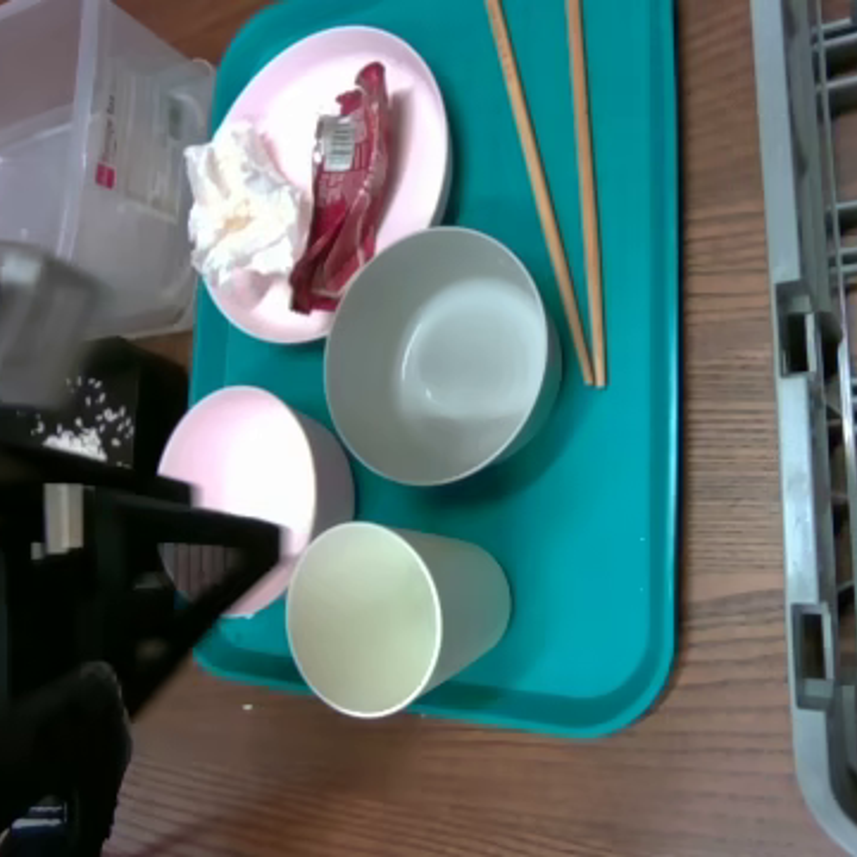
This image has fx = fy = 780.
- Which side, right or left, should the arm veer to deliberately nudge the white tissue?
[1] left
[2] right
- 1
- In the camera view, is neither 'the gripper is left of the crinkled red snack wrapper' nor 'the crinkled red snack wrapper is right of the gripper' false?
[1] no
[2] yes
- 1
